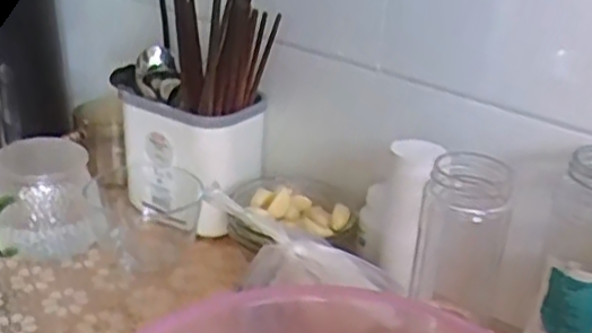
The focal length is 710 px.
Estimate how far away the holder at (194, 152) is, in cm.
72.5
